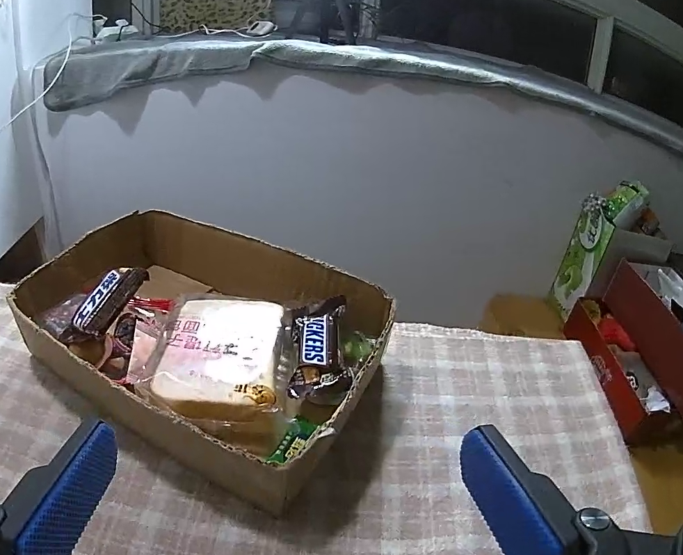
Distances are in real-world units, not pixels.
the spot at pixel column 167, row 263 distance from the spot at pixel column 464, row 507: 33 centimeters
relative depth the spot at pixel column 555, row 286 wrt the spot at pixel column 20, row 161: 24 centimeters
estimated 3D distance, the spot at pixel column 20, row 161 to the spot at pixel column 441, row 196: 80 centimeters
depth of the spot at pixel column 282, row 121: 68 centimeters
